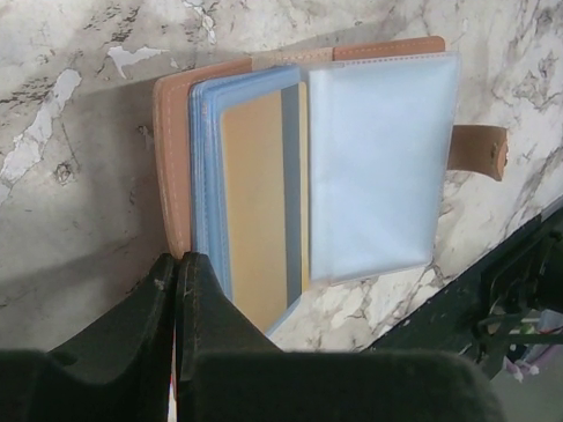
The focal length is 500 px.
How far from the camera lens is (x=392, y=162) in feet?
0.668

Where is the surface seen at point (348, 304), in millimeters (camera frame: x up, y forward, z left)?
(-48, 269, -33)

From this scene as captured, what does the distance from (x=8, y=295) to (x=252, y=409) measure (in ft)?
0.419

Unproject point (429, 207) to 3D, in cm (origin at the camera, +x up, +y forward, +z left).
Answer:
(0.2, 22.2, -6.1)

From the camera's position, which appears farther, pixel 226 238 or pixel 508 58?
pixel 508 58

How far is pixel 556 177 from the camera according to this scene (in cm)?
46.4

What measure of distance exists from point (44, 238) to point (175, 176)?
0.044 metres

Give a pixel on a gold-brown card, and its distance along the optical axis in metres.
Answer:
(258, 197), 0.161 metres

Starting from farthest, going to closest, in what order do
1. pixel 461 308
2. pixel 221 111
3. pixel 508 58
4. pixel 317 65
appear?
pixel 461 308 → pixel 508 58 → pixel 317 65 → pixel 221 111

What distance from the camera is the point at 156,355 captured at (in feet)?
0.244

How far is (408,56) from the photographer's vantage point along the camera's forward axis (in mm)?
195

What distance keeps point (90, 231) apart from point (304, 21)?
4.51 inches

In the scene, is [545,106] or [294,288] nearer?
[294,288]

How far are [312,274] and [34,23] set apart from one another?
135 mm

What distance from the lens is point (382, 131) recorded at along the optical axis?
0.643 ft

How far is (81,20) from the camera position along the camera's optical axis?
13.1cm

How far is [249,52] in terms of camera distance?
0.586 ft

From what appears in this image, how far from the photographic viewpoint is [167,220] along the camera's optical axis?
0.442 feet
